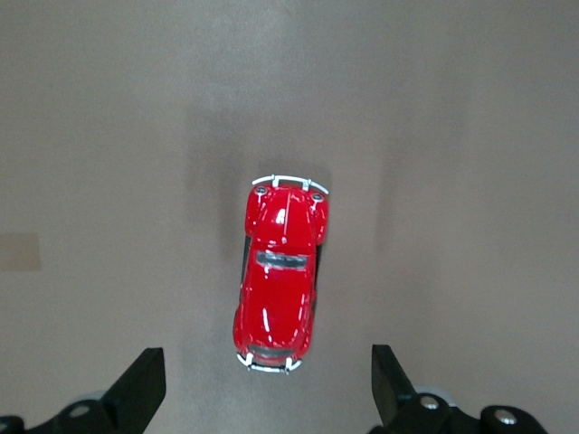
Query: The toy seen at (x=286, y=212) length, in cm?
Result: About 11.6 cm
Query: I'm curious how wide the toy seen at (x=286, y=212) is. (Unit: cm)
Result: About 4.0 cm
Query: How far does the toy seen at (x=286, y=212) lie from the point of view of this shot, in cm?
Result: About 18.4 cm
